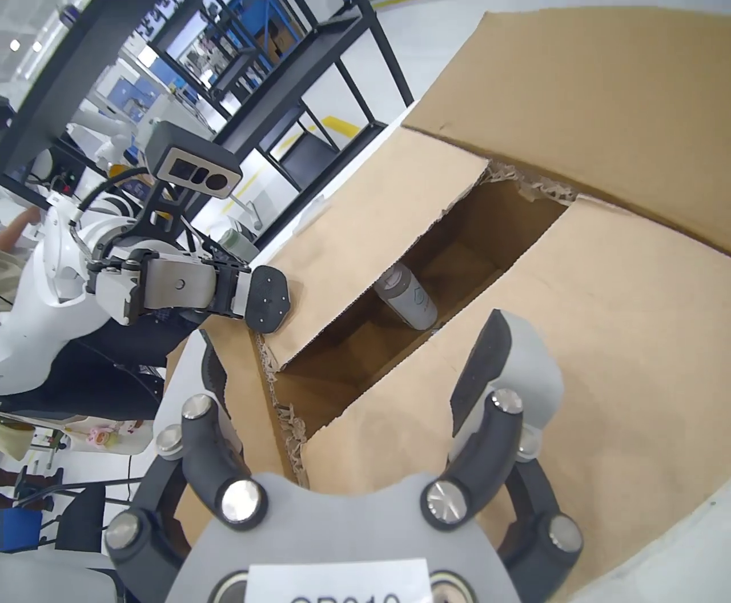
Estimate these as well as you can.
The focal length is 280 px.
What is the depth value of the spot at pixel (491, 217)?
(A) 51 centimeters
(B) 24 centimeters
Answer: (B) 24 centimeters
From the camera, how far is the spot at pixel (463, 225)?
(A) 14 centimeters
(B) 3 centimeters
(C) 7 centimeters
(D) 30 centimeters
Answer: (D) 30 centimeters
Camera-wise, the spot at pixel (649, 290) or the spot at pixel (304, 52), which is closer?
(A) the spot at pixel (304, 52)
(B) the spot at pixel (649, 290)
Answer: (B) the spot at pixel (649, 290)
How far away does the spot at pixel (493, 418) sit from the point where this was shot?
(A) 7 centimeters
(B) 14 centimeters
(C) 30 centimeters
Answer: (A) 7 centimeters
I want to know how far the spot at pixel (220, 276) is from the camera.
(A) 11 centimeters
(B) 24 centimeters
Answer: (B) 24 centimeters
How far back from the lens is the spot at pixel (567, 443)?
(A) 19 centimeters
(B) 11 centimeters
Answer: (B) 11 centimeters
What distance is there between the spot at pixel (304, 52) and the spot at pixel (220, 276)?
(A) 90 centimeters
(B) 128 centimeters
Answer: (A) 90 centimeters
